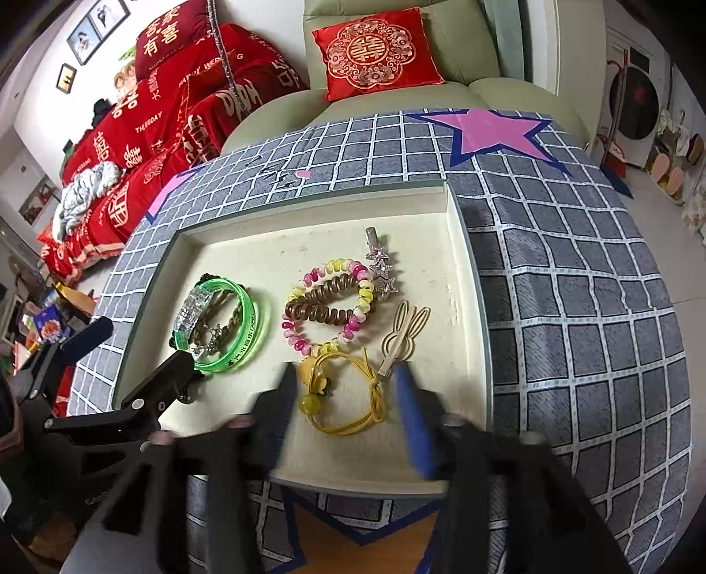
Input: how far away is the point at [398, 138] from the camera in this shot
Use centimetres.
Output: ~29.7 centimetres.
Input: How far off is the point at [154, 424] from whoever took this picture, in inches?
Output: ~3.6 inches.
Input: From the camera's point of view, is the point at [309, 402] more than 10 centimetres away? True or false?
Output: True.
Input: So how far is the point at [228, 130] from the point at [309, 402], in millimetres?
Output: ~939 millimetres.
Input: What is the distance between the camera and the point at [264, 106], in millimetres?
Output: ~680 millimetres.
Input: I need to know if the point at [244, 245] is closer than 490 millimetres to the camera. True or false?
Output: True.
